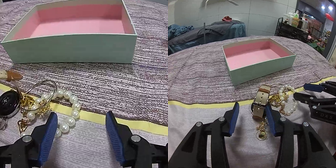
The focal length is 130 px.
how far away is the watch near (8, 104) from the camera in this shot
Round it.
14 centimeters.

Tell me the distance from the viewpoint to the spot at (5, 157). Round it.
6 centimeters.

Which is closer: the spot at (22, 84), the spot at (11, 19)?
The spot at (22, 84).

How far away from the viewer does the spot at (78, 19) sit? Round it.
26 centimeters.

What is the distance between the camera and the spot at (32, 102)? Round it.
14 centimeters.

